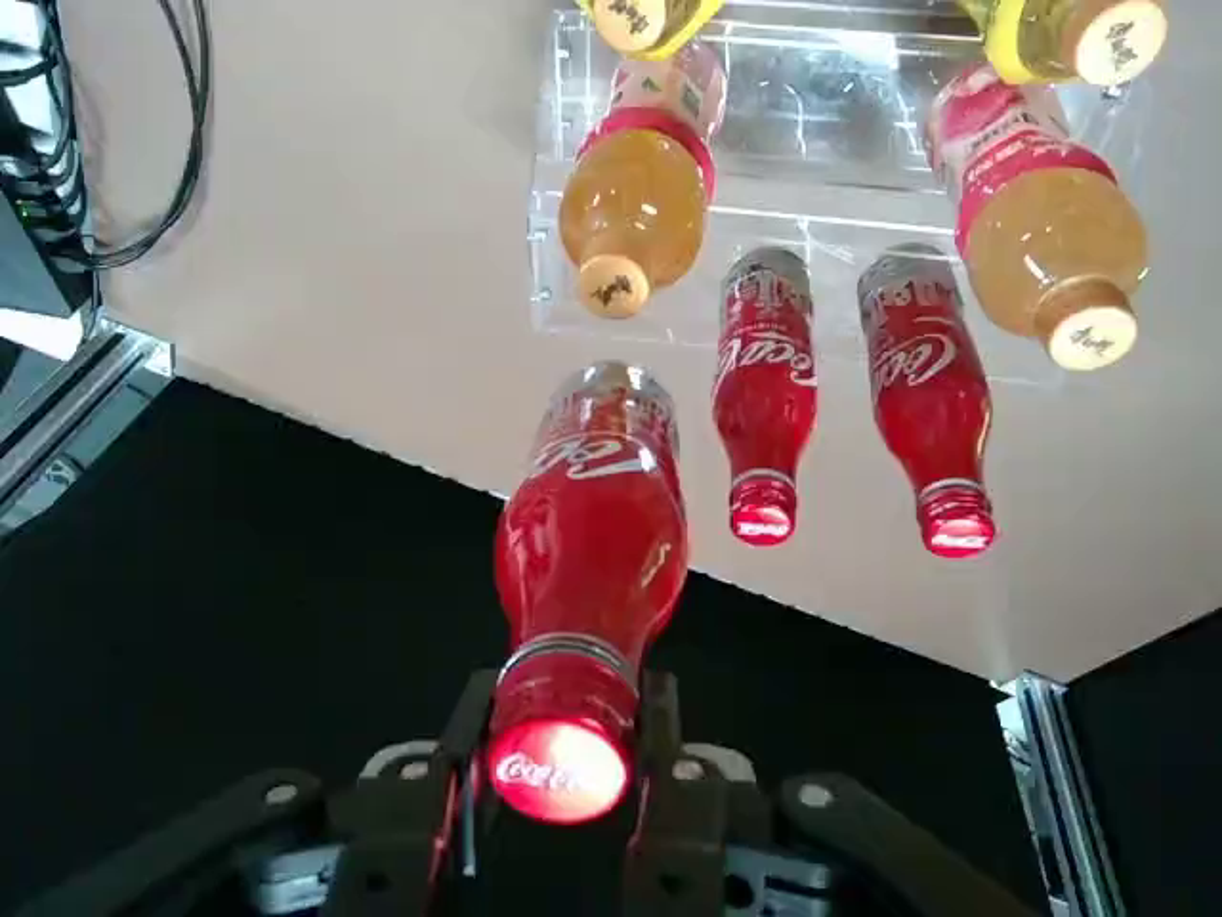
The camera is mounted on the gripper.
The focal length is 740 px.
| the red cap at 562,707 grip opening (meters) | 0.02 |
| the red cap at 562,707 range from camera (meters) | 0.12 |
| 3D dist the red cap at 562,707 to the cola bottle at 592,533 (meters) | 0.05 |
